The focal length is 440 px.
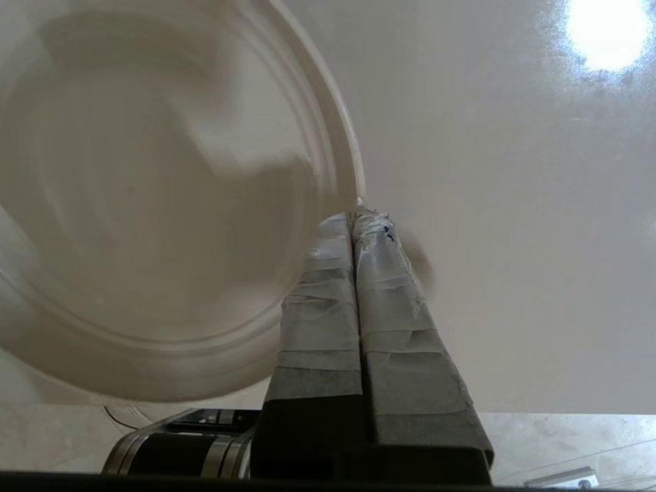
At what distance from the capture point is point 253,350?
202mm

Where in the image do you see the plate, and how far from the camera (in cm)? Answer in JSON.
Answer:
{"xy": [115, 206], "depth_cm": 18.8}

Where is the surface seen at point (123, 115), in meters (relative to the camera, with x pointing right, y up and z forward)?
(-0.080, 0.051, 0.170)

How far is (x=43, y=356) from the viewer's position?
20.3cm

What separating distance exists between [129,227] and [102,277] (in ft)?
0.096

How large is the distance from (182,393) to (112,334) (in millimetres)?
45

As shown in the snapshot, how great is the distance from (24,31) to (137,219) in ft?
0.264

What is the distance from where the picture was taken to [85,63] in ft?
0.532

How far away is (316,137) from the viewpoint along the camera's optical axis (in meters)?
0.170

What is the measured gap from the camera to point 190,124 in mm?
172

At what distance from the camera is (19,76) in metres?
0.165

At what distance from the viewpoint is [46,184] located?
0.610ft

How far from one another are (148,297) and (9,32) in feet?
0.385

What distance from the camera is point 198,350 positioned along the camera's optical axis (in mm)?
208

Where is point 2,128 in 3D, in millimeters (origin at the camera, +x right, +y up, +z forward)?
(-133, 48, 176)
